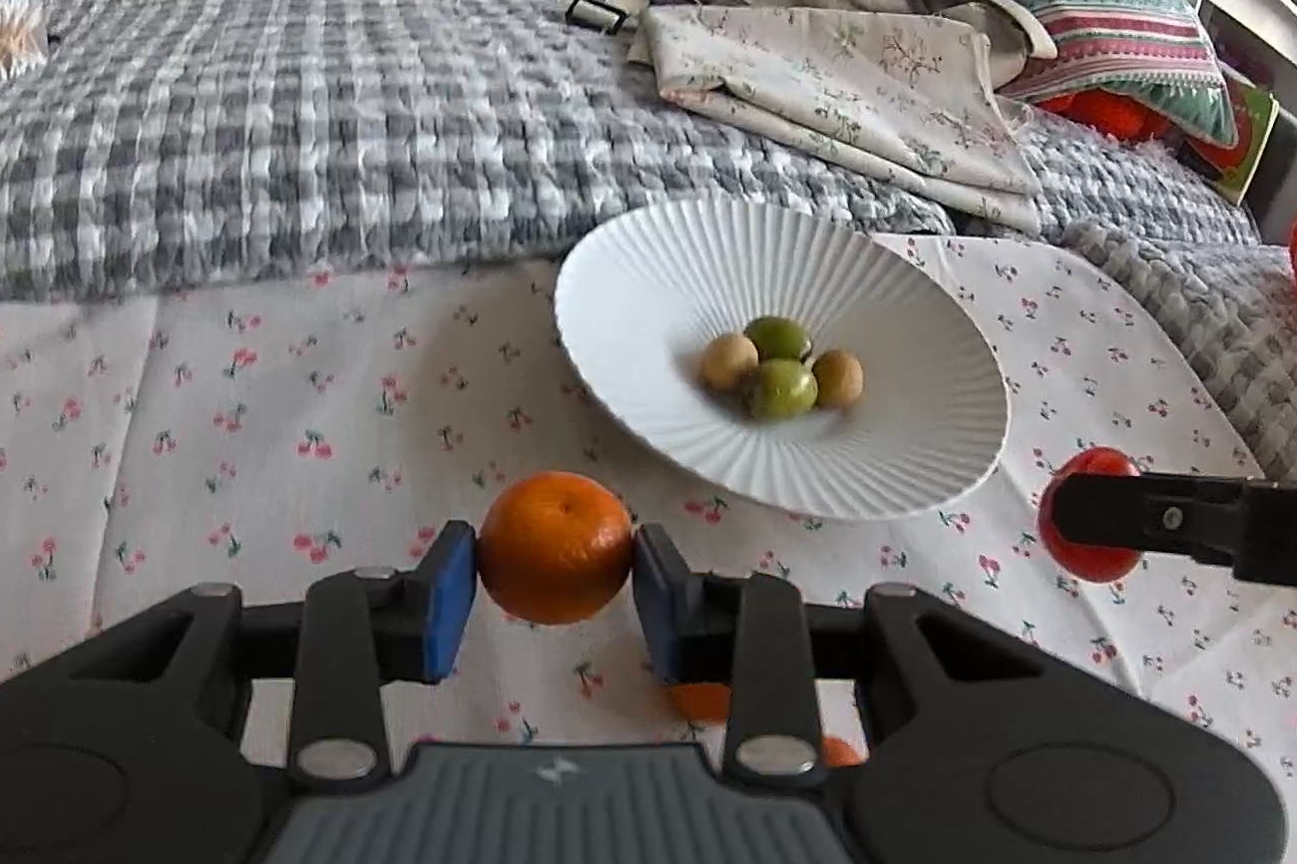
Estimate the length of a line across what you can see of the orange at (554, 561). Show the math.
True size ~ 3.2 cm
Edges: (554, 471), (554, 623)
Size in pixels = 623 - 471 = 152 px
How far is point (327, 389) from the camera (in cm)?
31.7
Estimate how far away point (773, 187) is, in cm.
43.3
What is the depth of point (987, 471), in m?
0.264
